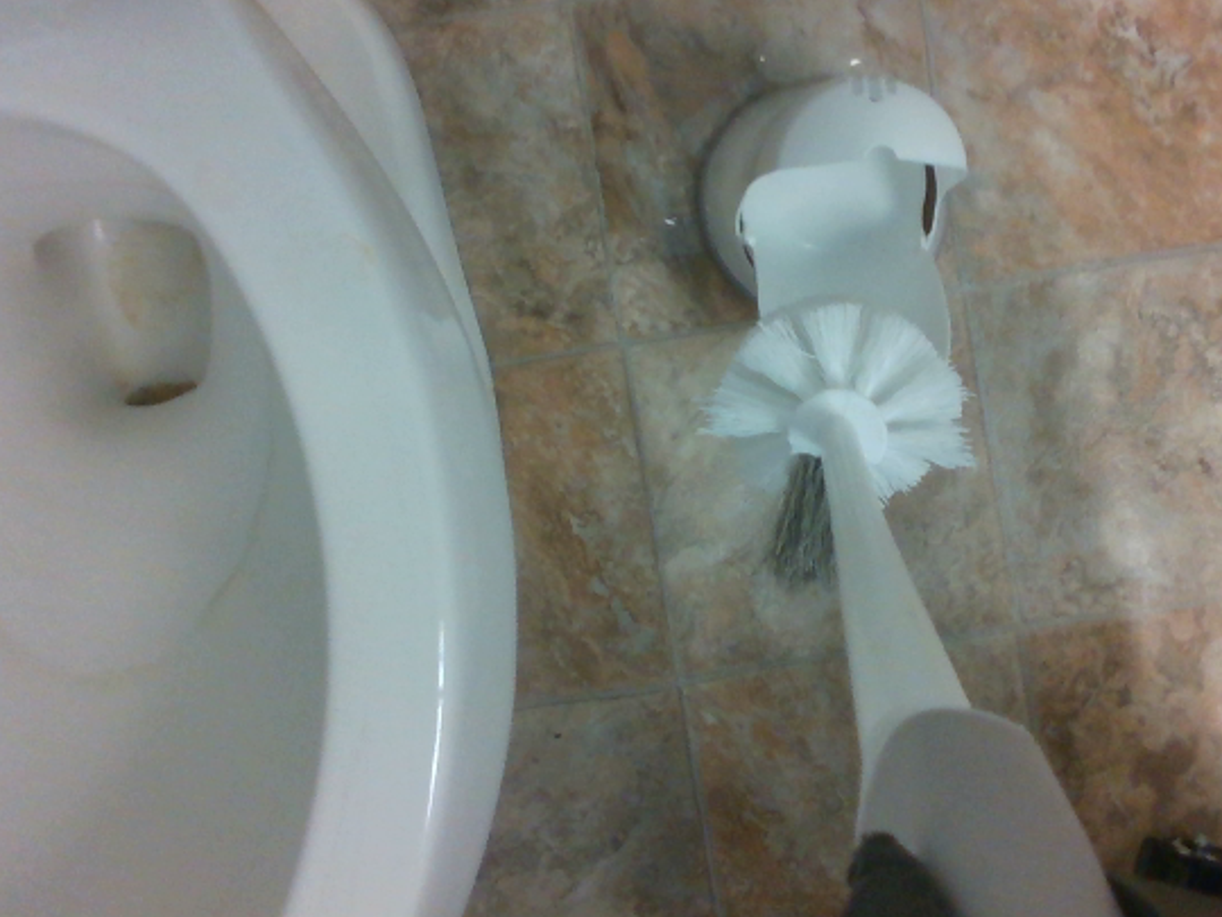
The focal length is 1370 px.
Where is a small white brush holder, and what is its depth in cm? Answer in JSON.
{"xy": [827, 180], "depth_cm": 64.8}
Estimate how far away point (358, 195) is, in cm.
41.3
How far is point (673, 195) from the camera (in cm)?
77.4
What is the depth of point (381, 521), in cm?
40.4
